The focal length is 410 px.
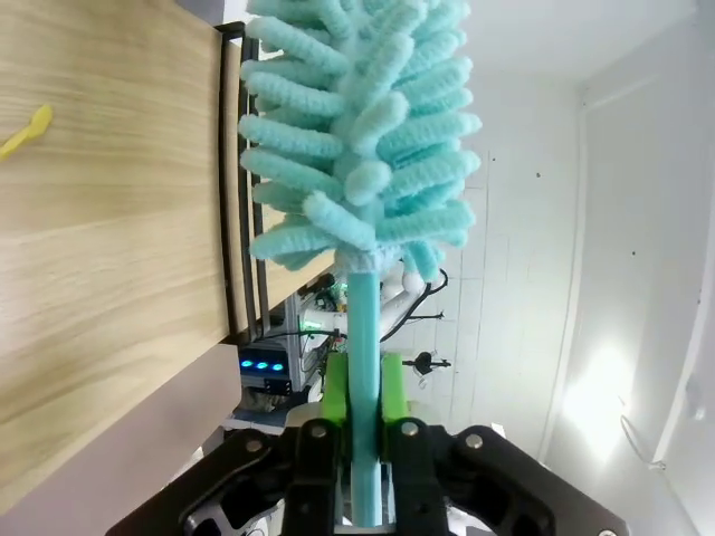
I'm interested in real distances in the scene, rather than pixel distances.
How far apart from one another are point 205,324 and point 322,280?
73.13 inches

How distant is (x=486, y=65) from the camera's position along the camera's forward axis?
8.821ft

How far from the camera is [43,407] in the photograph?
4.13 inches

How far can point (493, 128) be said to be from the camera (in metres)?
3.02

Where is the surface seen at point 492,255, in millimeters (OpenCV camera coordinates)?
(1130, -159, 3293)

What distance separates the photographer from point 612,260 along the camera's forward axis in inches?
95.29

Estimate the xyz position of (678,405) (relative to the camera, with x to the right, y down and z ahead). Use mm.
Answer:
(1609, 662, 1502)

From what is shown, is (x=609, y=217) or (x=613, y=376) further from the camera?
(x=609, y=217)

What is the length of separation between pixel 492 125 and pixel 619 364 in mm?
2054

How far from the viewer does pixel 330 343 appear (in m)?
2.34

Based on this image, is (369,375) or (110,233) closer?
(369,375)

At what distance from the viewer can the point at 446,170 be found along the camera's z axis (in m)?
0.11

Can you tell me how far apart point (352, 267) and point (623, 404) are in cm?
272.3

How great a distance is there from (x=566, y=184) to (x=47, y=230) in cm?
345.7

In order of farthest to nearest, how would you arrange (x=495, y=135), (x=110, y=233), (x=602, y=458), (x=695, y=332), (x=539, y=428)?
(x=539, y=428), (x=495, y=135), (x=602, y=458), (x=695, y=332), (x=110, y=233)

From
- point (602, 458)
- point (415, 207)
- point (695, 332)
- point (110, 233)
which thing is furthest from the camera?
point (602, 458)

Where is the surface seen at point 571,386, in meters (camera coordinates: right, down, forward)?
(1.844, 0.975, 3.082)

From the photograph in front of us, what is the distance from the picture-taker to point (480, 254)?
331.6cm

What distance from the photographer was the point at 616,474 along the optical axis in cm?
201.5

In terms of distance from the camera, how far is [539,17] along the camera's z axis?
1765mm

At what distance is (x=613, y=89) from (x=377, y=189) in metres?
2.94

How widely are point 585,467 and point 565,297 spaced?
1444mm
